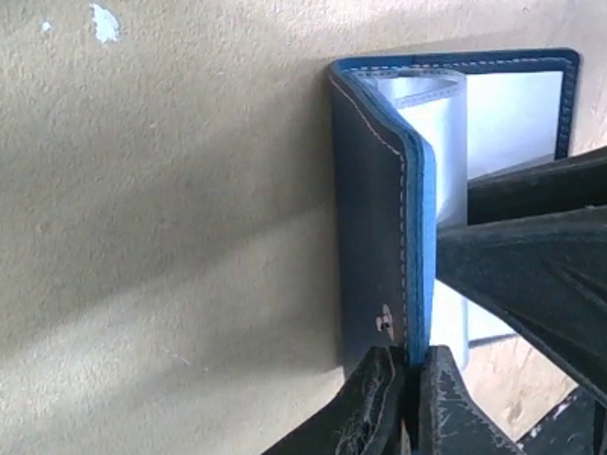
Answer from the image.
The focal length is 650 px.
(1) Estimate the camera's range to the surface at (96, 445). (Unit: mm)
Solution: 172 millimetres
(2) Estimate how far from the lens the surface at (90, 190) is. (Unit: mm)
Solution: 152 millimetres
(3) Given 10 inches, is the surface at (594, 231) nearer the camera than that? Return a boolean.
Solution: true
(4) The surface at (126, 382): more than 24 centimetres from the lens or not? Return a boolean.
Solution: false
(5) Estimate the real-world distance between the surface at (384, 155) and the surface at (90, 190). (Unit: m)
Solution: 0.064 metres
